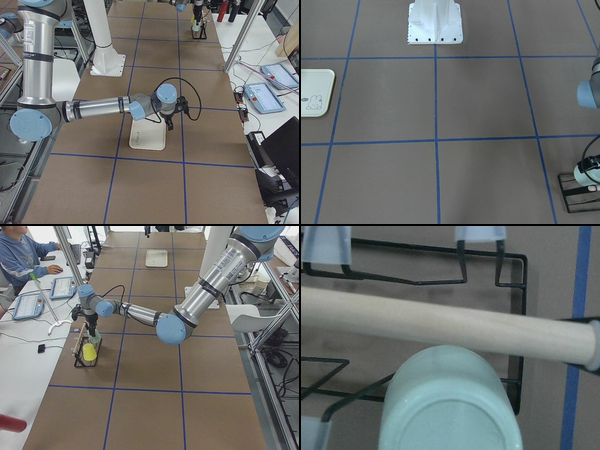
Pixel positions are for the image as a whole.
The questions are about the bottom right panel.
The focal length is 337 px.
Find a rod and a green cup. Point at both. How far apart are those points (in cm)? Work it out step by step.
Rod: pixel (428, 320), depth: about 11.4 cm
Green cup: pixel (450, 414), depth: about 13.1 cm
Offset in the image plane: about 3.9 cm
Depth offset = 13.1 - 11.4 = 1.7 cm
Straight-line distance = sqrt(offset in the image plane^2 + depth offset^2) = sqrt(3.9^2 + 1.7^2) = 4.3 cm
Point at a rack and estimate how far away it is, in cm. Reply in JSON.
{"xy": [524, 303], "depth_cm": 28.7}
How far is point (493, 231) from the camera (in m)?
0.138
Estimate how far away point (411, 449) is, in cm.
13.0
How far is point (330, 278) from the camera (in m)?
0.300
